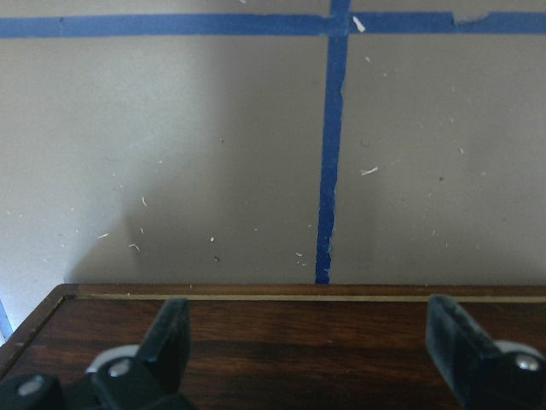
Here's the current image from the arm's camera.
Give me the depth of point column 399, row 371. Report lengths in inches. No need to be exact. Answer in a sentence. It's roughly 8 inches from the lens.
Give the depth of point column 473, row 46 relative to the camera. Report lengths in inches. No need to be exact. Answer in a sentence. That's 8 inches.
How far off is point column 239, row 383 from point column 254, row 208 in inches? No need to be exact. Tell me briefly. Around 4 inches.
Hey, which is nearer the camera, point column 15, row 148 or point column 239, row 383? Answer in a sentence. Point column 239, row 383 is the nearer one.
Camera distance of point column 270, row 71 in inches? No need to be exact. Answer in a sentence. I'd estimate 8 inches.
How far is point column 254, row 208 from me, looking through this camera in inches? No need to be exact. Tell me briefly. About 10 inches from the camera.
